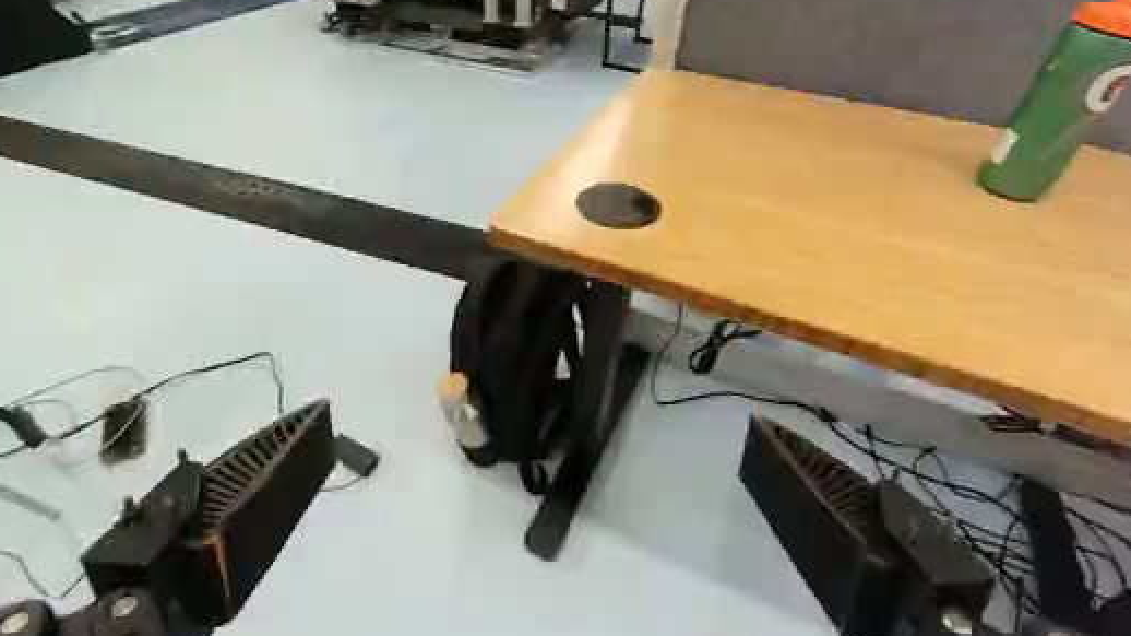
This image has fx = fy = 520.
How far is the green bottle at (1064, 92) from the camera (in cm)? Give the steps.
True size ~ 7.3 cm
Opposite edges: (1037, 76), (1101, 114)
Size in the image = sqrt((1101 - 1037)**2 + (114 - 76)**2) = 74 px
Depth = focal length * true size / size in the image = 520 * 7.3 / 74 = 51.3 cm
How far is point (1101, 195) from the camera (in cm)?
61.4
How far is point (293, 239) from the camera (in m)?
1.695
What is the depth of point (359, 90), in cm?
271.1
